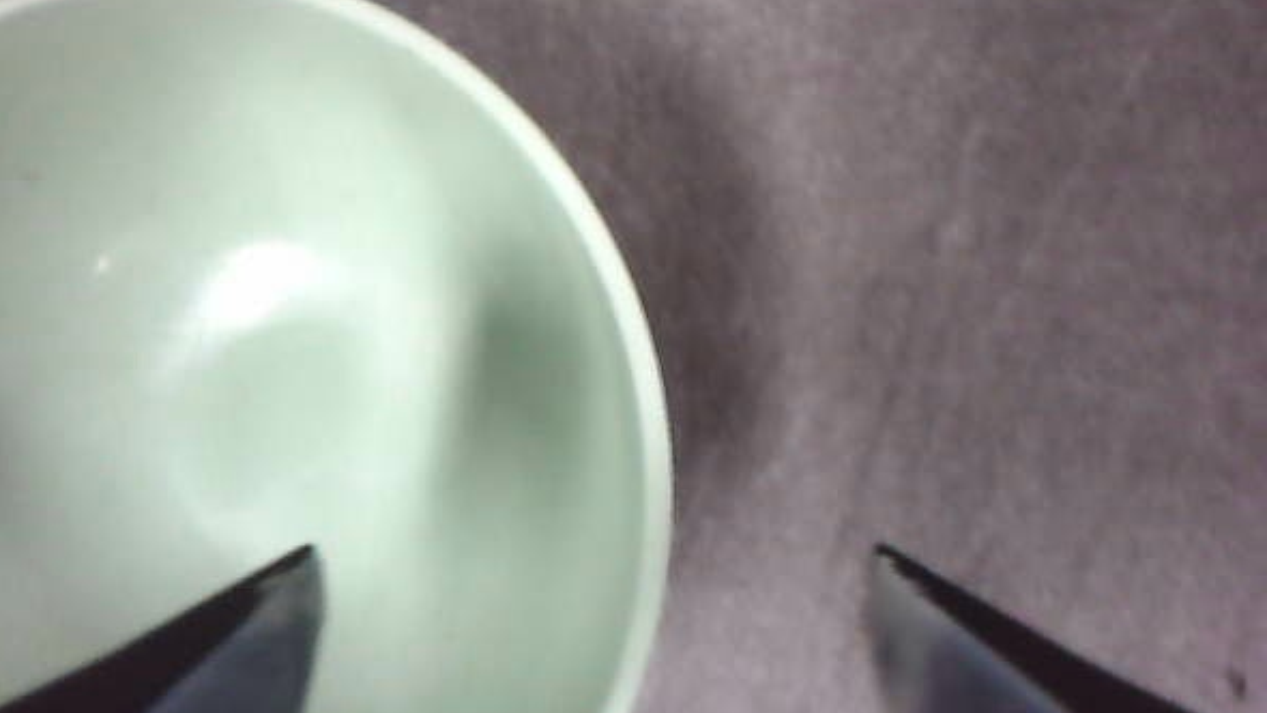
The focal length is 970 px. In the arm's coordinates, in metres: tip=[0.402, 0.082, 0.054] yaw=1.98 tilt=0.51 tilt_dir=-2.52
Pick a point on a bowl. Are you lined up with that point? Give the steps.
Bowl: pixel (258, 284)
Going straight down, the gripper lands at: (596, 570)
Offset right in the picture ≈ -0.064 m
Offset up in the picture ≈ 0.048 m
Picture right, in the arm's axes = (cos(yaw), sin(yaw)) = (cos(1.98), sin(1.98)) = (-0.398, 0.917)
Picture up, in the arm's axes = (-sin(yaw), cos(yaw)) = (-0.917, -0.398)
Move = offset right · picture right + offset up · picture up = -0.064 · (-0.398, 0.917) + 0.048 · (-0.917, -0.398) = (-0.019, -0.078) m
New position = tip + move = (0.402, 0.082) + (-0.019, -0.078) = (0.383, 0.004) m
Length of the move = √((-0.019)² + (-0.078)²) = 0.080 m
Lined up (within 0.02 m)? 0.080 ≥ 0.02, so no
